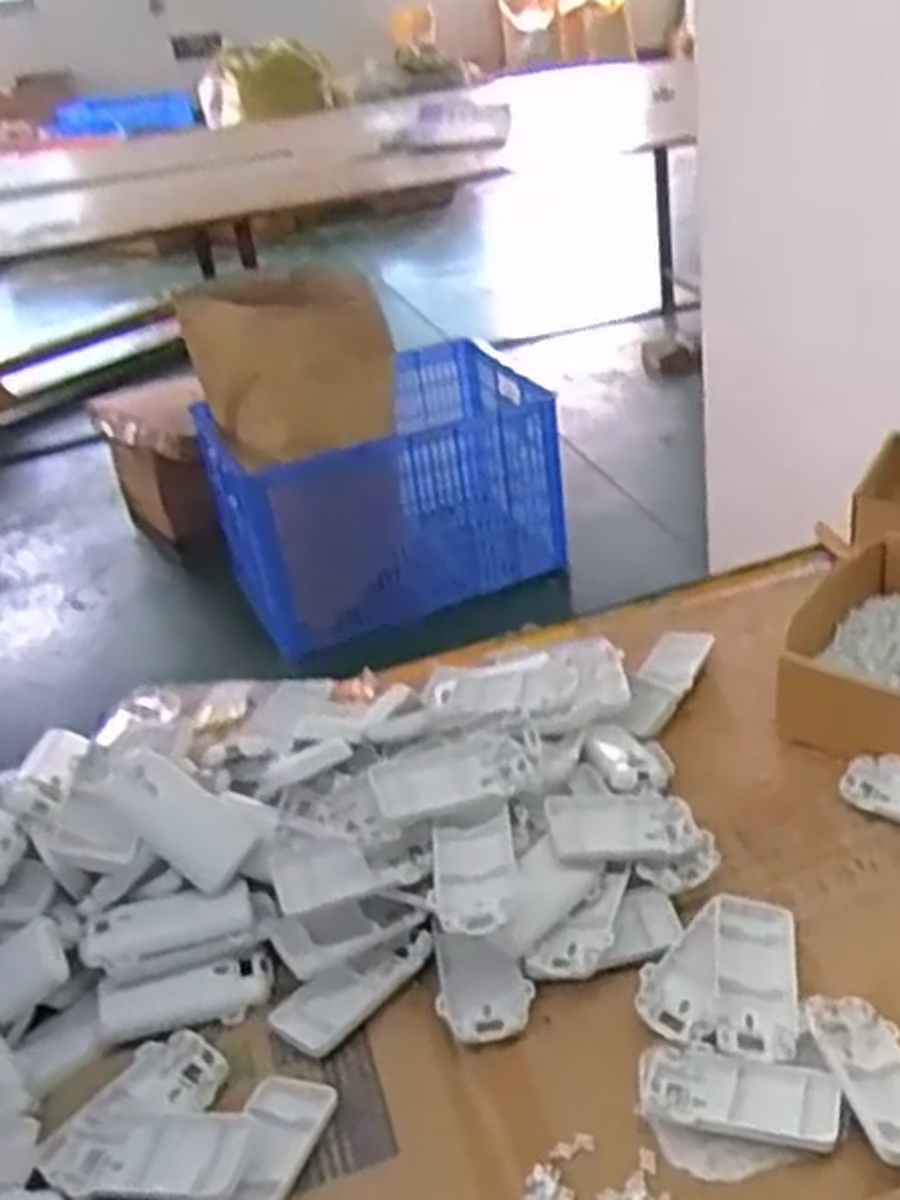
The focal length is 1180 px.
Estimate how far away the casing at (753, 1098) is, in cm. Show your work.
Opposite edges: (638, 1078), (842, 1116)
Actual size ≈ 10.6 cm
Size in pixels = √((842 - 638)² + (1116 - 1078)²) = 208 px
Depth = focal length · actual size / size in pixels = 1180 · 10.6 / 208 = 60.1 cm
